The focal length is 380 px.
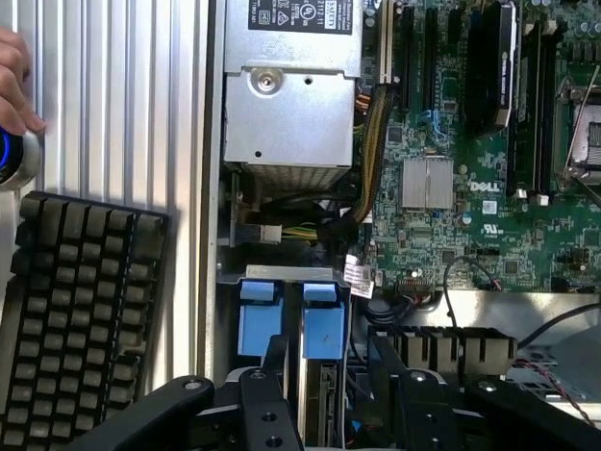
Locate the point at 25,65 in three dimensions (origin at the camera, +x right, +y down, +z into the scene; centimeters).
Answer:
(-24.7, -14.4, 33.9)

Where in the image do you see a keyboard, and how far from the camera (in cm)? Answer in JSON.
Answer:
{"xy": [82, 313], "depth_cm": 31.8}

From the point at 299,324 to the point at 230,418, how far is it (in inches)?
4.56

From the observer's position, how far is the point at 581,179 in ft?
1.084

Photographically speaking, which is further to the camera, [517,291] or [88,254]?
[517,291]

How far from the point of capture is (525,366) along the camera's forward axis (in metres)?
0.322

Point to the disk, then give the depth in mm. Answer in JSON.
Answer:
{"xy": [326, 395], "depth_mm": 204}

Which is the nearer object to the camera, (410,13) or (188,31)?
(410,13)

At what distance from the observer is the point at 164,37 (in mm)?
353

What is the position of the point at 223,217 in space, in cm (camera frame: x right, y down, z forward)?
(-4.2, -0.4, 20.7)

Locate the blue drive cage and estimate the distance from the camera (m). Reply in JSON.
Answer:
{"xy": [262, 318], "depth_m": 0.196}

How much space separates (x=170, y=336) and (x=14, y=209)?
0.188 metres

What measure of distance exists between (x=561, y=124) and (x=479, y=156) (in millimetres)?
80

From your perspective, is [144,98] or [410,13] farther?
[144,98]

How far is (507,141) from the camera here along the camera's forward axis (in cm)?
33.8

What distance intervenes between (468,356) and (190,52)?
1.141 feet

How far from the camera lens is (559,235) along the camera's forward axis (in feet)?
1.115

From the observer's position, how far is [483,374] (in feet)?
0.859

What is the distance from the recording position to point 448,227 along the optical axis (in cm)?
33.7

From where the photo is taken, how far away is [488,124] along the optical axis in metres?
0.278
